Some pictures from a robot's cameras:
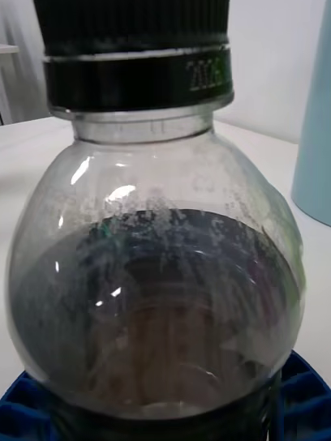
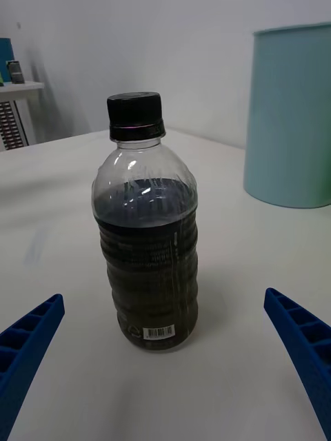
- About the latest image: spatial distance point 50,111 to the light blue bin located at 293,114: 73.0 inches
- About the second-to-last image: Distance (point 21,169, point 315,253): 15.9 inches
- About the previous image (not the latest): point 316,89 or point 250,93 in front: point 316,89
